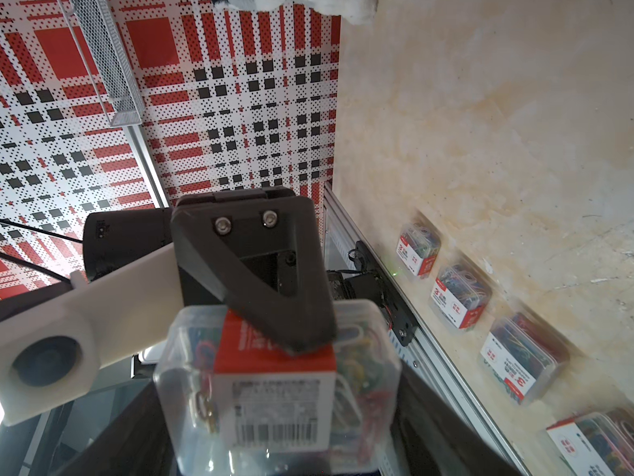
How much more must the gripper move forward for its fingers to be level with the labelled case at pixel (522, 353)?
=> 11.0cm
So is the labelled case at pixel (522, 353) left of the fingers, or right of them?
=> Right
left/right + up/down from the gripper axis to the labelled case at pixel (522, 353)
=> Right by 21.4cm, down by 11.3cm
